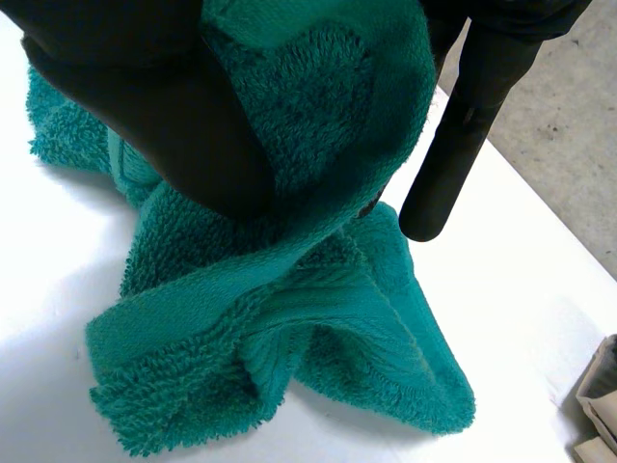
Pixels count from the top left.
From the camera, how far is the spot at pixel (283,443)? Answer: 157 mm
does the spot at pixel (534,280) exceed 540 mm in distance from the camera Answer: no
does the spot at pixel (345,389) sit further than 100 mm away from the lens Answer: yes
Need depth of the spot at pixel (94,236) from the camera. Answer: 168 mm
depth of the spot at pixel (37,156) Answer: 172 mm
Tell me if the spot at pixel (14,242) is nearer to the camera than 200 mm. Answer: yes
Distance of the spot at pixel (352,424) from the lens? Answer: 174 mm
